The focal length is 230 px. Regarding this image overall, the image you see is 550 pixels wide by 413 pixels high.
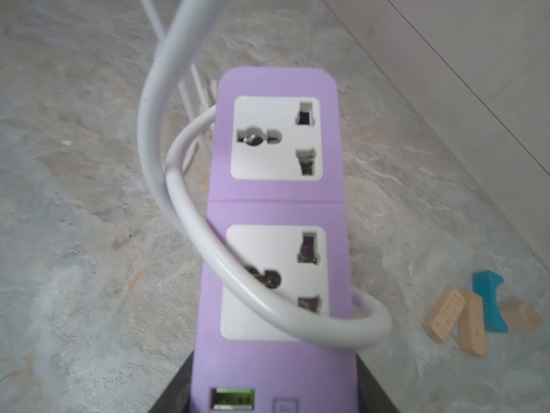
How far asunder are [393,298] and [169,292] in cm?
28.1

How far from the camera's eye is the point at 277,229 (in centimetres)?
7.6

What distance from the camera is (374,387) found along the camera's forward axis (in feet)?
0.231

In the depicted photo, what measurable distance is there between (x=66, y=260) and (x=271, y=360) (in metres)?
0.266

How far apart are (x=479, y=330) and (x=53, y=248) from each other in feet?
1.727

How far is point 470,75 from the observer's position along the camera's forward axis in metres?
0.426

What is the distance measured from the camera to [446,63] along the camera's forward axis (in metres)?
0.445

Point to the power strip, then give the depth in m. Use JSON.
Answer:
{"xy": [275, 207], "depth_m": 0.079}

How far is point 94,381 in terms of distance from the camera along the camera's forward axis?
19.5 centimetres

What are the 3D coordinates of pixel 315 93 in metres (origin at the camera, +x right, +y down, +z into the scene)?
(0.015, -0.040, 0.091)

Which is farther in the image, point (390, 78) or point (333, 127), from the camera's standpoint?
point (390, 78)

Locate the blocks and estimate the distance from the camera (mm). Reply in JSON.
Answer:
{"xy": [445, 314], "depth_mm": 310}

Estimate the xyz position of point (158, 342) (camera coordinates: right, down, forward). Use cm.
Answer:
(-11.5, 12.5, 22.0)

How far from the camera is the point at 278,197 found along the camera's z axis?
80 mm

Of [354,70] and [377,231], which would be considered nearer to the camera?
[377,231]

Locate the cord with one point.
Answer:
[151, 107]

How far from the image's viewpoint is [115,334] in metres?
0.214

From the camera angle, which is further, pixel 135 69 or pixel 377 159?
pixel 377 159

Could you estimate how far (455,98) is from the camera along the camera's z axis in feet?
1.480

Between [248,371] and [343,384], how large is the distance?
28 mm
